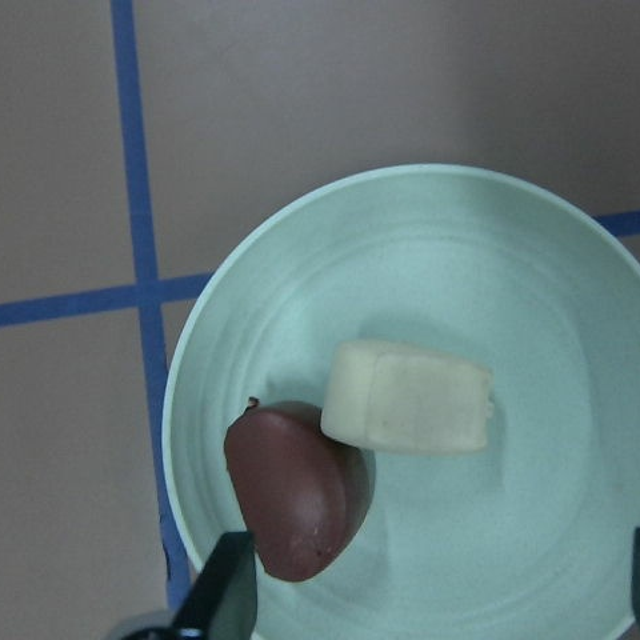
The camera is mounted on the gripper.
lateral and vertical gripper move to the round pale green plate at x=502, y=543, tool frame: Right by 3.1 cm, down by 3.7 cm.
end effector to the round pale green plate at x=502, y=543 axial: 7.7 cm.
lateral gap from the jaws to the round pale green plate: Right by 3.1 cm.
